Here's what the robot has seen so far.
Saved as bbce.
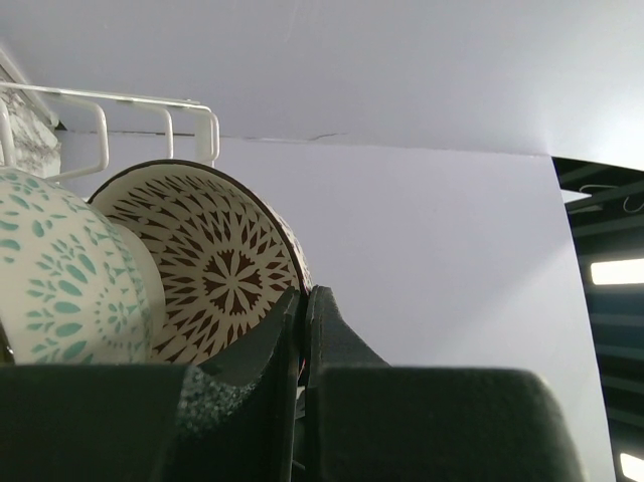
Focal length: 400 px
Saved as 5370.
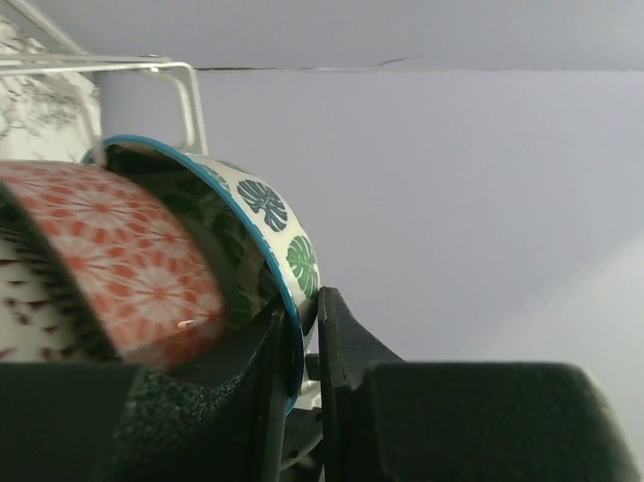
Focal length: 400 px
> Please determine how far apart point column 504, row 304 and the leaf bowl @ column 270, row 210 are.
about 58.2 centimetres
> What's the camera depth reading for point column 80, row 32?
about 45.9 centimetres
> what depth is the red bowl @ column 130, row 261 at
about 9.7 centimetres
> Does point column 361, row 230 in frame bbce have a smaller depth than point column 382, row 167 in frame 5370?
no
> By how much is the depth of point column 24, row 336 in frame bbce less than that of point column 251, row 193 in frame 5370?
3.4 centimetres
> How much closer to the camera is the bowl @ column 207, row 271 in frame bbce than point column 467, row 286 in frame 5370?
42.7 centimetres
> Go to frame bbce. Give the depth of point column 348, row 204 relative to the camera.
about 71.5 centimetres
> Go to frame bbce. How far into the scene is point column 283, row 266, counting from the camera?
about 16.6 centimetres
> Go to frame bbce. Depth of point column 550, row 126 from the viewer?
about 71.2 centimetres
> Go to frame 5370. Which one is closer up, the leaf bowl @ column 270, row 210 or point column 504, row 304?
the leaf bowl @ column 270, row 210
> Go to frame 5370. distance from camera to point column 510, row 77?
about 60.6 centimetres
